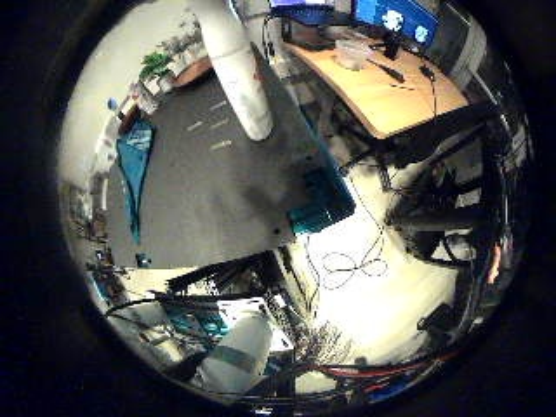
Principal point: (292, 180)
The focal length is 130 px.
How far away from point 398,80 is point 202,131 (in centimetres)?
64.7

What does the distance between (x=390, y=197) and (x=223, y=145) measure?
128.2cm

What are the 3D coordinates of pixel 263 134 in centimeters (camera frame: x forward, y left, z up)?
(22.4, 5.8, 7.4)

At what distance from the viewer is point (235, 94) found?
0.484ft

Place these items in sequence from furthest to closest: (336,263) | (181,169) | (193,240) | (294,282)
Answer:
(336,263)
(294,282)
(181,169)
(193,240)

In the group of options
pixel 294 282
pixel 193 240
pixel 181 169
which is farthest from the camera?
pixel 294 282

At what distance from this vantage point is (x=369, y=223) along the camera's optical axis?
964 mm

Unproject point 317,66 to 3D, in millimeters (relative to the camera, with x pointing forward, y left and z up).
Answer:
(343, -69, 354)

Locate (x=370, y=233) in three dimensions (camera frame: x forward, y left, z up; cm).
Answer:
(94.0, -62.6, -48.3)

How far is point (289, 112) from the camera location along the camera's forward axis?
261 mm

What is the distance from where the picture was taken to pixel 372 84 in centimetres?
30.8

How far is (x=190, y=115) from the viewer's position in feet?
0.96

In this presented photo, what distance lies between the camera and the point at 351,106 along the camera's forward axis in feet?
0.96

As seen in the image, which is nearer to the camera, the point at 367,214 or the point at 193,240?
the point at 193,240

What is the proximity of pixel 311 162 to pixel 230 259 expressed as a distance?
0.713 ft

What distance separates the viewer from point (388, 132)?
25.1cm

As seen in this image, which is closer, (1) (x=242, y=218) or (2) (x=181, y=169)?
(1) (x=242, y=218)

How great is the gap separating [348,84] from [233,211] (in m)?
0.42

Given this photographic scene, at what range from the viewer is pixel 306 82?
91.1 cm

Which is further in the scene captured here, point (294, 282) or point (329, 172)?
point (294, 282)

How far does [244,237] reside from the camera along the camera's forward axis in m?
0.19

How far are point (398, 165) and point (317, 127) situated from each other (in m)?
0.53

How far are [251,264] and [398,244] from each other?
1.22m
